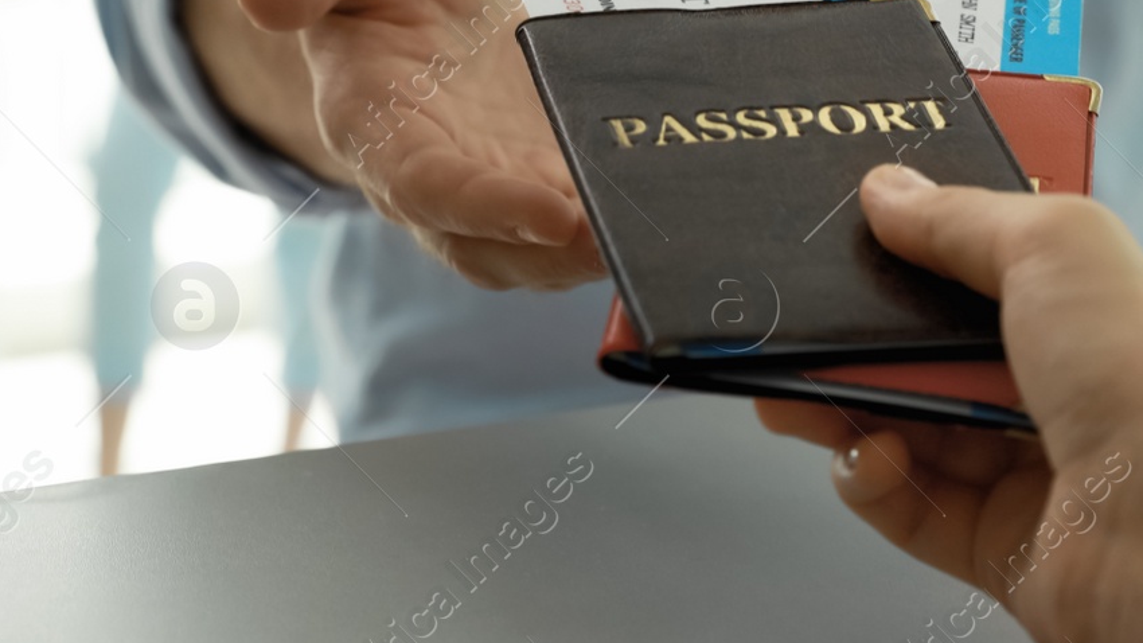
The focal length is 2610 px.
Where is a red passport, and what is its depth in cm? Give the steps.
Location: (917, 389)
Endpoints: (737, 393), (1099, 117)
Apparent span = √((1099 - 737)² + (393 - 117)²) = 455 px
Physical span ≈ 10.6 cm
Depth = focal length × physical span / apparent span = 2610 × 10.6 / 455 = 60.8 cm
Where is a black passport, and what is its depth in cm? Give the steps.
Location: (776, 197)
Endpoints: (547, 16), (1025, 425)
Apparent span = √((1025 - 547)² + (425 - 16)²) = 629 px
Physical span ≈ 15.0 cm
Depth = focal length × physical span / apparent span = 2610 × 15.0 / 629 = 62.2 cm
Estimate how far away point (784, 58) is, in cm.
66.6
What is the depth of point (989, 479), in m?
0.617
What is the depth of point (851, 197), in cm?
62.3
